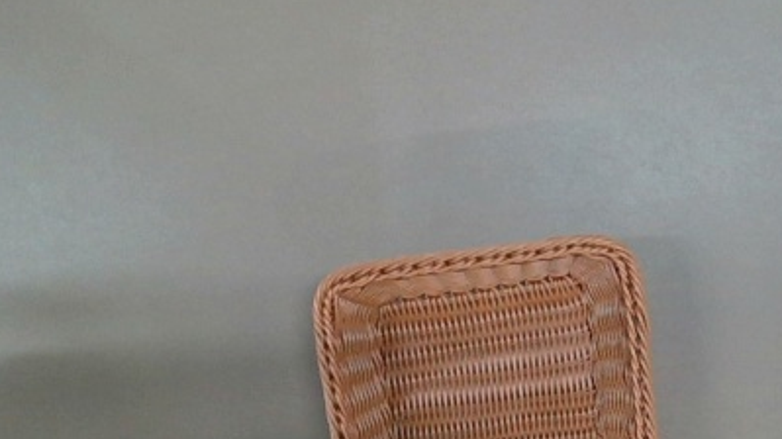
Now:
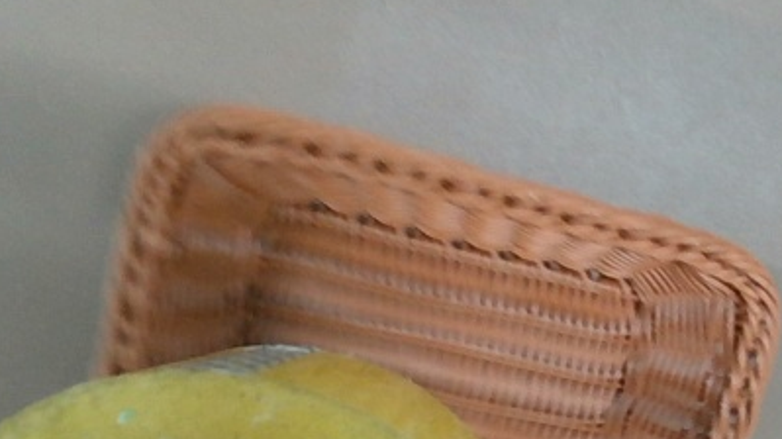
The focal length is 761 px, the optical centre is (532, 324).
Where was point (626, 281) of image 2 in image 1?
[567, 275]
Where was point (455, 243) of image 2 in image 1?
[472, 291]
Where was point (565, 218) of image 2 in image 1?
[508, 256]
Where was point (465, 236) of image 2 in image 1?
[474, 285]
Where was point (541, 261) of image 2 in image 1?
[519, 282]
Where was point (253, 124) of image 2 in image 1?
[355, 271]
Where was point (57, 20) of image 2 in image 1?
[254, 261]
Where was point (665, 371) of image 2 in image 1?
[603, 314]
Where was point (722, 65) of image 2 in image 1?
[571, 146]
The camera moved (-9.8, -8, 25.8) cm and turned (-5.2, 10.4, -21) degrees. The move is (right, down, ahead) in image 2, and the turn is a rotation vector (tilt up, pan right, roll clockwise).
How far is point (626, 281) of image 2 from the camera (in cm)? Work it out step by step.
Same point in image 1: (567, 275)
Lens distortion: small
With the camera's turn undone = (567, 275) rotated by (5.2, -10.4, 21) degrees = (459, 197)
Disparity in x = 459 - 626 = -167 px
Pixels from centre = 459 - 532 = -73 px
Depth = (focal length * move right - pixels from centre * move ahead) / disparity = (761 * (-9.8) - (-73) * 25.8) / (-167) = (-7457.8 - (-1883.4)) / (-167) = -5574.4 / (-167) = 33.4 cm
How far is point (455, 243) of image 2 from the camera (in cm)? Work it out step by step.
Same point in image 1: (472, 291)
Lens distortion: small
With the camera's turn undone = (472, 291) rotated by (5.2, -10.4, 21) degrees = (361, 175)
Disparity in x = 361 - 455 = -94 px
Pixels from centre = 361 - 532 = -171 px
Depth = (focal length * move right - pixels from centre * move ahead) / disparity = (761 * (-9.8) - (-171) * 25.8) / (-94) = (-7457.8 - (-4411.8)) / (-94) = -3046 / (-94) = 32.4 cm
